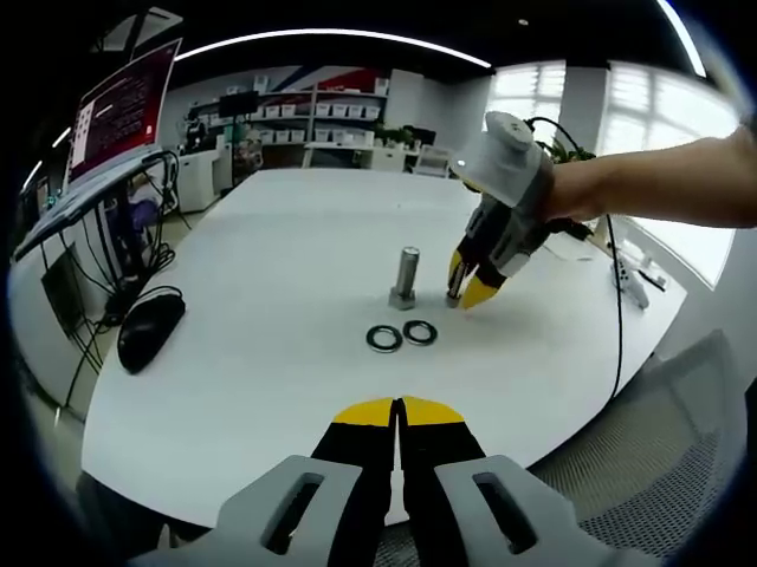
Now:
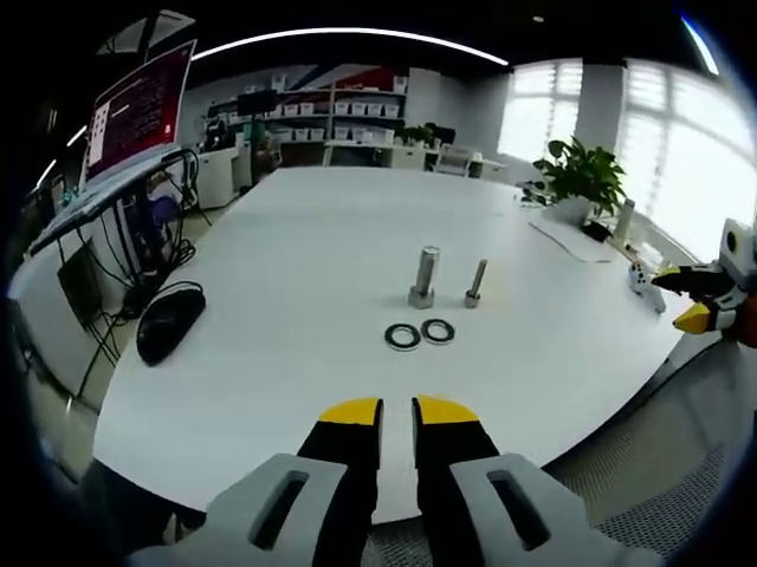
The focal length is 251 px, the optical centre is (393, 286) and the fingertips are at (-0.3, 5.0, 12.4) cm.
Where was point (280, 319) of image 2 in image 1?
[261, 324]
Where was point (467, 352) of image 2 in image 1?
[450, 354]
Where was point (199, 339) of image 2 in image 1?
[180, 345]
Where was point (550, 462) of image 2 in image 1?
[535, 463]
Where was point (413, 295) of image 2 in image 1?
[393, 297]
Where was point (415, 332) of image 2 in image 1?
[397, 333]
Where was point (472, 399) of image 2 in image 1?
[455, 401]
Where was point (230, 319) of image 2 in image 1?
[211, 324]
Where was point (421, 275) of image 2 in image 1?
[402, 276]
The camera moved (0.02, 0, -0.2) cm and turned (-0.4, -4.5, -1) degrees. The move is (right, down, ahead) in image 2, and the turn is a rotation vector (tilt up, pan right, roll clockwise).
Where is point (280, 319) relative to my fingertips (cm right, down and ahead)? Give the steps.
Same point in image 1: (261, 324)
Lens distortion: too large to triangulate
Depth ≈ 24.4 cm
Right of the camera ≈ -11.8 cm
Down from the camera ≈ 3.4 cm
Offset = (right, down, depth) − fingertips = (-11.8, 3.4, 24.4) − (-0.3, 5.0, 12.4) = (-11.5, -1.6, 12.0) cm
Is that point where the fingertips would close? no
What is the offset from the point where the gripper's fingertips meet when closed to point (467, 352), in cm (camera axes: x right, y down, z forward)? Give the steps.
Same point in image 1: (450, 354)
Lens distortion: small
Without the rotation = (450, 354) rotated by (0.4, 4.5, 1) degrees = (470, 355)
Shift in x = 470 − 467 = 3 px, too small to triangulate
Depth ≈ 23.5 cm
Right of the camera ≈ 7.4 cm
Down from the camera ≈ 6.5 cm
Offset = (right, down, depth) − fingertips = (7.4, 6.5, 23.5) − (-0.3, 5.0, 12.4) = (7.7, 1.5, 11.1) cm
Is that point where the fingertips would close? no
